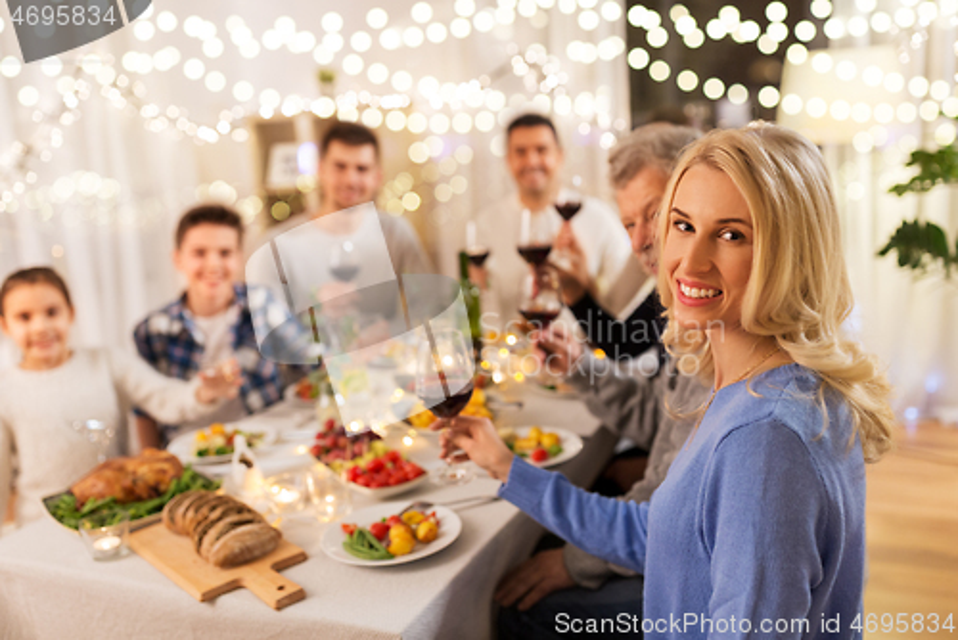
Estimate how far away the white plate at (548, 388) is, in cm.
207.6
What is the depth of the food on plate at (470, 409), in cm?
174.0
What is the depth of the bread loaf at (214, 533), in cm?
116.2
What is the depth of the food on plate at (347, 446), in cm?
153.4
